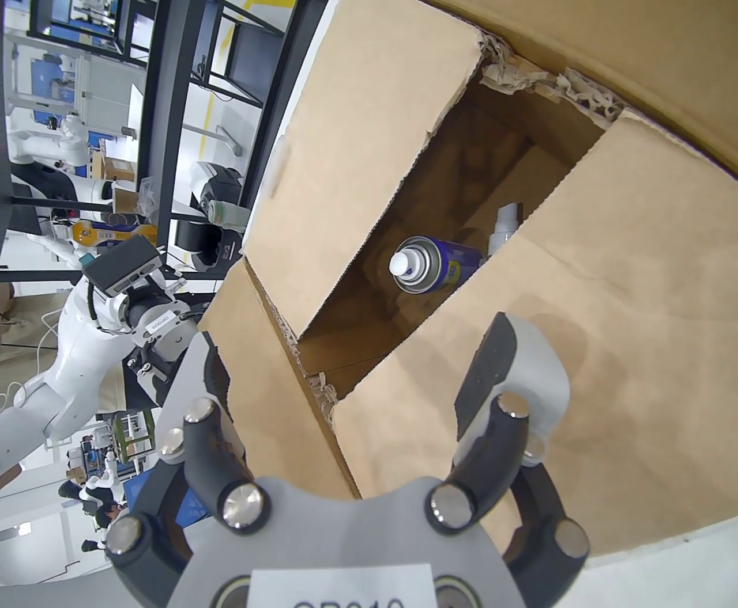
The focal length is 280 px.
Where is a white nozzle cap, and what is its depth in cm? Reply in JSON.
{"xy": [406, 265], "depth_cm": 19.8}
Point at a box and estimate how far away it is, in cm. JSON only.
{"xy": [636, 208], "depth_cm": 7.7}
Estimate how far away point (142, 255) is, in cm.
27.8
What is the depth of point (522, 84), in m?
0.107
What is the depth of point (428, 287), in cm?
20.4
